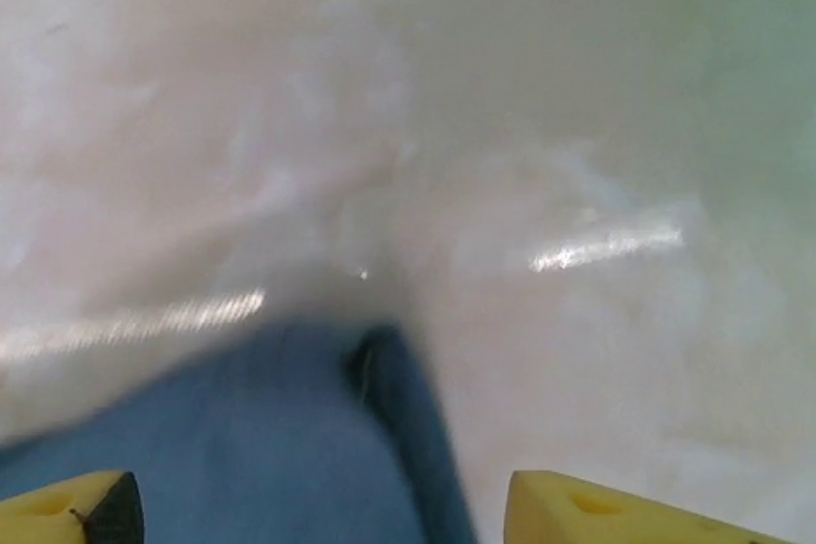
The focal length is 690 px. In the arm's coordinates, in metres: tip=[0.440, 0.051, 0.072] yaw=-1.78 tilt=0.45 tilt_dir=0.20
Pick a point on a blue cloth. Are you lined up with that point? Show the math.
Blue cloth: pixel (288, 457)
Spot straight below the gripper: (370, 397)
Error right in the image ≈ -0.018 m
Error up in the image ≈ -0.015 m
Image right, in the arm's axes = (cos(yaw), sin(yaw)) = (cos(-1.78), sin(-1.78)) = (-0.208, -0.978)
Image up, in the arm's axes = (-sin(yaw), cos(yaw)) = (0.978, -0.208)
Move = error right · image right + error up · image up = -0.018 · (-0.208, -0.978) + (-0.015) · (0.978, -0.208) = (-0.011, 0.021) m
New position = tip + move = (0.440, 0.051) + (-0.011, 0.021) = (0.429, 0.072) m
Length of the move = √((-0.011)² + 0.021²) = 0.024 m
Lined up (within 0.02 m)? 0.024 ≥ 0.02, so no
